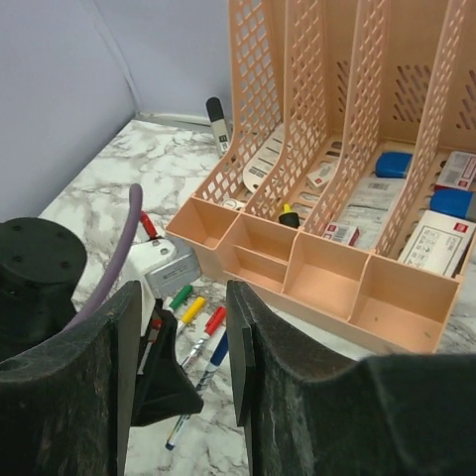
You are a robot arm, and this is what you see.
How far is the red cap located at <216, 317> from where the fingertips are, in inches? 14.0 inches
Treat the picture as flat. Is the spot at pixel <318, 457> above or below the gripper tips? below
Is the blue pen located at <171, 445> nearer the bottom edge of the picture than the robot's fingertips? yes
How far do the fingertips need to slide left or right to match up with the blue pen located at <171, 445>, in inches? left 1.1 inches
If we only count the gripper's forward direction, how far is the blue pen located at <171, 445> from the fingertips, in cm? 1.6 centimetres
